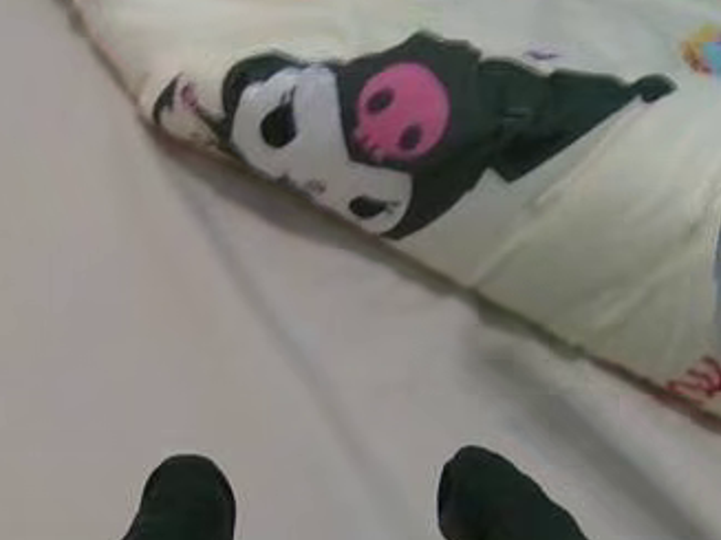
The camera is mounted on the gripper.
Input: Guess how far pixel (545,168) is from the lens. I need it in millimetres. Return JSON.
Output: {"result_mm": 380}
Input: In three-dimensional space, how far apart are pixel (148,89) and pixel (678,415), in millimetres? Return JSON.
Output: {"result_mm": 295}
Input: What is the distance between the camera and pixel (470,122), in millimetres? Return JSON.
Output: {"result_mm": 381}
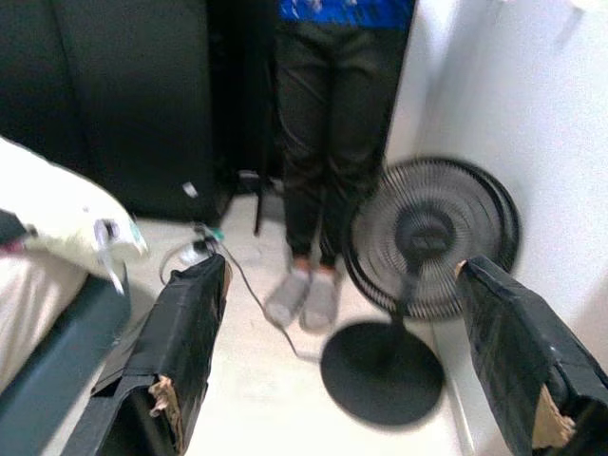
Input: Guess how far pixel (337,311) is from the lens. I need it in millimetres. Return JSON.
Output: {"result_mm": 1219}
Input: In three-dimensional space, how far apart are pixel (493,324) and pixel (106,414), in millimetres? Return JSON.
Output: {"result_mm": 79}
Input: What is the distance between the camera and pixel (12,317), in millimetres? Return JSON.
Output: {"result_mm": 667}
